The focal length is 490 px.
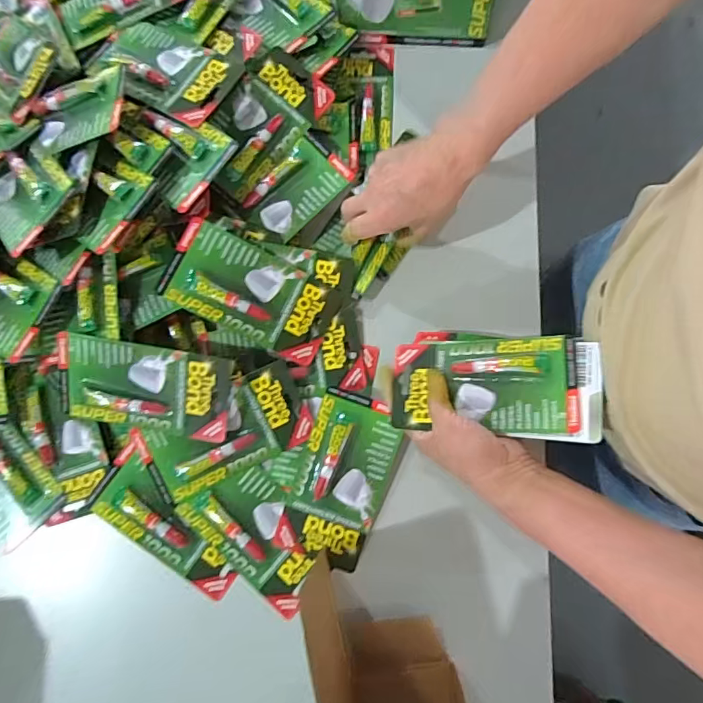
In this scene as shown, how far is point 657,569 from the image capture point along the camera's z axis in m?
0.323

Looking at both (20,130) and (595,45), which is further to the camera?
(20,130)

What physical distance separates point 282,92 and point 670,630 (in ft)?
1.887

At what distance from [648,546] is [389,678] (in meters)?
0.262

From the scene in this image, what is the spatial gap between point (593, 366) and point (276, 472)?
314 mm

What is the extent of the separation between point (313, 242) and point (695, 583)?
0.451 m

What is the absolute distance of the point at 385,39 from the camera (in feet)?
1.866

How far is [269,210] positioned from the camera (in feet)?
1.698

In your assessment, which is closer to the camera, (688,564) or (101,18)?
(688,564)

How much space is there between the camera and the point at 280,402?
498mm

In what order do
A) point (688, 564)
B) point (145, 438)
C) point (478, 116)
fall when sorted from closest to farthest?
1. point (688, 564)
2. point (478, 116)
3. point (145, 438)

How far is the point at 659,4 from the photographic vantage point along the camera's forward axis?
1.009ft

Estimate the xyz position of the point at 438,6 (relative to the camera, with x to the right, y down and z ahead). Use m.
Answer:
(0.094, -0.369, 0.514)

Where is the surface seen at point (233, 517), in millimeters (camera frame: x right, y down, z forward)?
(-115, 162, 485)

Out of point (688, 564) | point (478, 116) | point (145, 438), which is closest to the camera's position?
point (688, 564)

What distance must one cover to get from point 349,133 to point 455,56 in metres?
0.164

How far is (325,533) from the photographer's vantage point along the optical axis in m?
0.479

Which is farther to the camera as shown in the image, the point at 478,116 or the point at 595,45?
the point at 478,116

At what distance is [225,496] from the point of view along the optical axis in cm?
49.3

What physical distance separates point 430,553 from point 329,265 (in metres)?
0.304

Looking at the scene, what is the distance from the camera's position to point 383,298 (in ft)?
1.707

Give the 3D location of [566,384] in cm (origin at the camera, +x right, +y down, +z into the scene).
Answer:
(18.4, 2.9, 40.9)

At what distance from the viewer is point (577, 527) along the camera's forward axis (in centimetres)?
36.0
